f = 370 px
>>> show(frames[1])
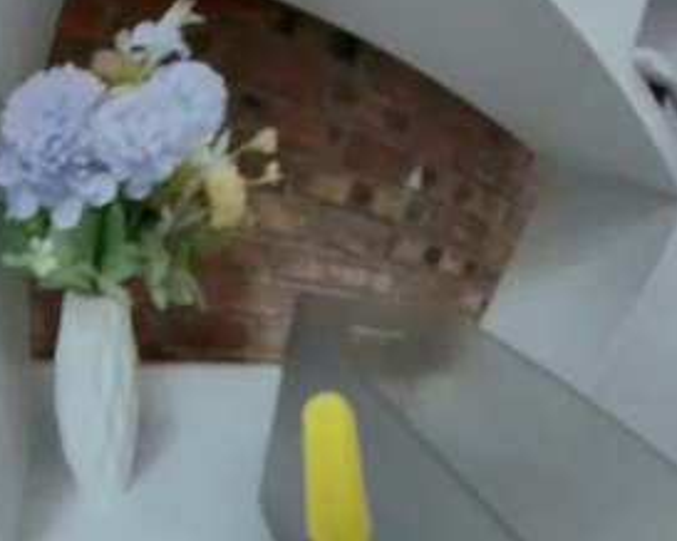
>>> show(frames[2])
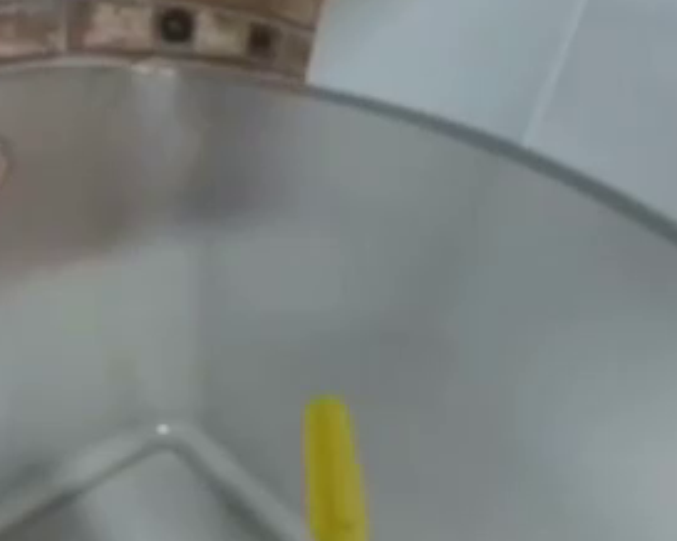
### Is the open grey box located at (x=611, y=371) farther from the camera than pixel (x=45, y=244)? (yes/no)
No

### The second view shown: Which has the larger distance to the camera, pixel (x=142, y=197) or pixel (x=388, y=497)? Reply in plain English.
I think pixel (x=142, y=197).

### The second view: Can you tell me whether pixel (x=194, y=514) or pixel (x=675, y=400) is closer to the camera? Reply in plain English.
It looks like pixel (x=675, y=400) is nearer.

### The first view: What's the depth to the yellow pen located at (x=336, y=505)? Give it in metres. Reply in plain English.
The camera is 0.104 m from the yellow pen located at (x=336, y=505).

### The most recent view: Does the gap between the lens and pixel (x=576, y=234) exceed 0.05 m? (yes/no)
Yes

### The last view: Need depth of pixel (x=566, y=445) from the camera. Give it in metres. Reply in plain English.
Around 0.094 m.

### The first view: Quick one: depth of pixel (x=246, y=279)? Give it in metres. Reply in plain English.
It's 0.522 m away.

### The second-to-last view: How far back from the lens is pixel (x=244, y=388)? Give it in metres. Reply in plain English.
I'd say 0.481 m.

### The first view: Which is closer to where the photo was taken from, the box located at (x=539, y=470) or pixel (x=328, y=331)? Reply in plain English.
Pixel (x=328, y=331).

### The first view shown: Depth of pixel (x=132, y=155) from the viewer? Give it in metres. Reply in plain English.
The depth is 0.162 m.

